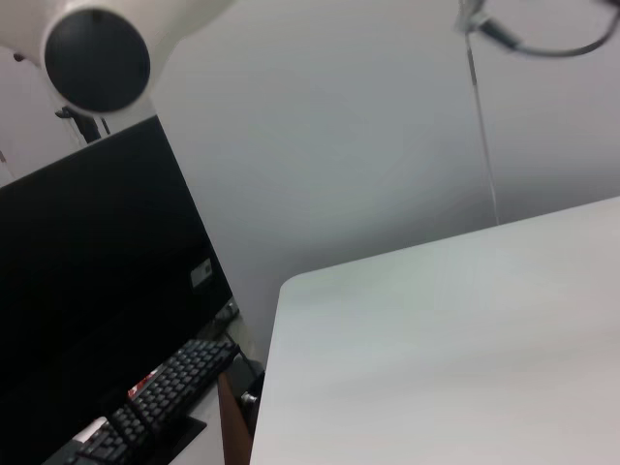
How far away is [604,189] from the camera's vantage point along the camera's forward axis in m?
0.760

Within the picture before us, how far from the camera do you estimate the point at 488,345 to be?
1.819 feet

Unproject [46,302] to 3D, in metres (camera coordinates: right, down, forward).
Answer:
(-0.332, 0.083, 0.732)

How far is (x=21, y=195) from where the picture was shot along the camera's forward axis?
68.2cm

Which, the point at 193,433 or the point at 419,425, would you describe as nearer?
the point at 419,425

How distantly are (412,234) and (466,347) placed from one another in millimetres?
284

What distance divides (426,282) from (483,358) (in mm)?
158

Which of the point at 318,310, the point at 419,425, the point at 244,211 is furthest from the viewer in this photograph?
the point at 244,211

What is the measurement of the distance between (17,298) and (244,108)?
360 millimetres

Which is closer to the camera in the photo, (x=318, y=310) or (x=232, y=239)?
(x=318, y=310)

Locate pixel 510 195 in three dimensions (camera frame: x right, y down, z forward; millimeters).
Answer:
(257, -54, 779)

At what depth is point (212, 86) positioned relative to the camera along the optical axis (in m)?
0.763

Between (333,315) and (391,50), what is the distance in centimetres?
32.6

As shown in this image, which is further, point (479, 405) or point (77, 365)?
point (77, 365)

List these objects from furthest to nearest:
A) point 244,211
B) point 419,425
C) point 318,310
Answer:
point 244,211
point 318,310
point 419,425

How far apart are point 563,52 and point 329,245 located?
0.385 meters

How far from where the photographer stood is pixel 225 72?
2.466 feet

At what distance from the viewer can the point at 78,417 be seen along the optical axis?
2.620 ft

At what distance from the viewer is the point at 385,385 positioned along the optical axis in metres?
0.549

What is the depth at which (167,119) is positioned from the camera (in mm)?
792

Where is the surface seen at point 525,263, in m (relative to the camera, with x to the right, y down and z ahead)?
(0.234, 0.030, 0.657)

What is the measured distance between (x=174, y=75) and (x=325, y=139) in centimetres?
21.1

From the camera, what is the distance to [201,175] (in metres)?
0.824
